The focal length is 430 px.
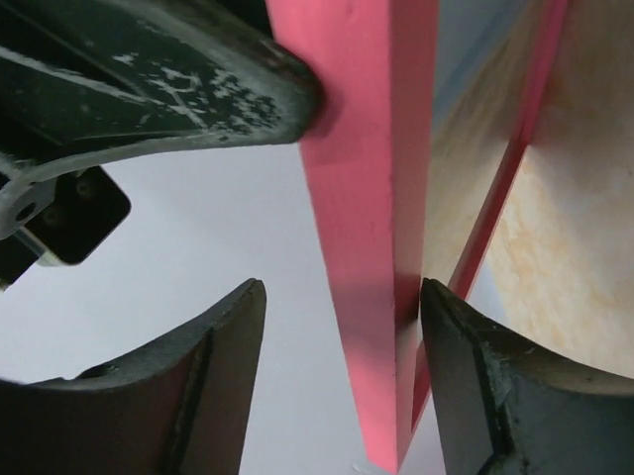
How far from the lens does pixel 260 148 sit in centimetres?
65.8

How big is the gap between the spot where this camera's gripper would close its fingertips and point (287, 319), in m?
0.471

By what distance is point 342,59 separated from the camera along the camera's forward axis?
0.066 meters

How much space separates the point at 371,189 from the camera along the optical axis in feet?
0.272

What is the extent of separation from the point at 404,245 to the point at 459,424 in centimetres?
4.5

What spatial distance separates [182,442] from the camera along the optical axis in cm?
7.5

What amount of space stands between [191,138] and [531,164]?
0.414 meters

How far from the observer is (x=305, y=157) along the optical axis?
84 millimetres

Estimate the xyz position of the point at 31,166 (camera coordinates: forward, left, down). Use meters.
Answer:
(0.107, 0.069, -0.017)

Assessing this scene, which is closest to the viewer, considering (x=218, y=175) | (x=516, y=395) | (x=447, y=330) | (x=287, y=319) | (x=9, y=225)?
(x=516, y=395)

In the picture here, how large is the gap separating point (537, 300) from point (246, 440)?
1.364ft

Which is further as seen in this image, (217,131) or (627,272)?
(627,272)

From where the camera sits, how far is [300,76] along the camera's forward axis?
6.9 cm

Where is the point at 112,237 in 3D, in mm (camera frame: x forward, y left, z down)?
(640, 297, 1)

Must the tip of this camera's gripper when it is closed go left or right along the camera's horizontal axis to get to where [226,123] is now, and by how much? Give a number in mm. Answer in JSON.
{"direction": "left", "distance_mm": 26}

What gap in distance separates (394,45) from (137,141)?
0.199 feet

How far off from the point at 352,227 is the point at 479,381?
4.2cm

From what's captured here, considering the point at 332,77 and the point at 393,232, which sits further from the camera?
the point at 393,232

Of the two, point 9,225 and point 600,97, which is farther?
point 600,97

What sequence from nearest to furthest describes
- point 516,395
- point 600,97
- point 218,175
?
1. point 516,395
2. point 600,97
3. point 218,175

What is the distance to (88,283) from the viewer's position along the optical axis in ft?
2.067

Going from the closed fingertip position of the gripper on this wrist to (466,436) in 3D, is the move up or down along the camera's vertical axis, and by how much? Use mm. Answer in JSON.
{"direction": "down", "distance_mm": 27}

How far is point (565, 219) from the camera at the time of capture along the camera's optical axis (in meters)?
0.386

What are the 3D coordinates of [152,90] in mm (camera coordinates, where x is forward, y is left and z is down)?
(82, 31, -28)

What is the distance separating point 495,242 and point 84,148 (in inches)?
21.09

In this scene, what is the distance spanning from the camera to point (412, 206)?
9.3cm

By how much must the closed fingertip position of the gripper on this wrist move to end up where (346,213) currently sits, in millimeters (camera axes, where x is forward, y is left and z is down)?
(-57, 3, -25)
